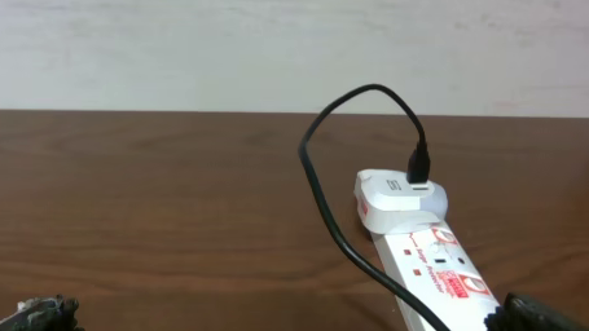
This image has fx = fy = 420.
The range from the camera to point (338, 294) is 31.0cm.
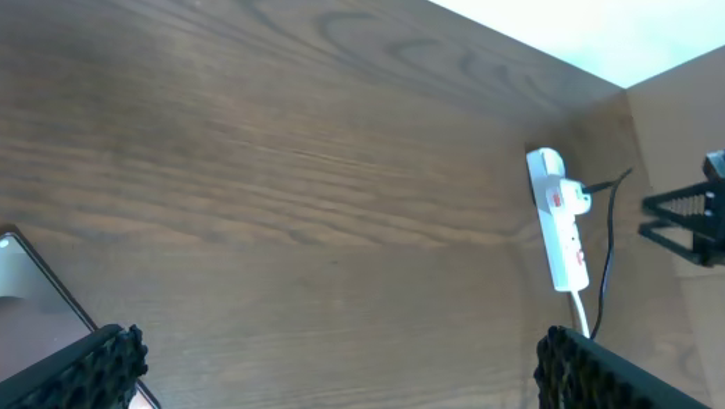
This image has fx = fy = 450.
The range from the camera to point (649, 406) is 7.1cm.
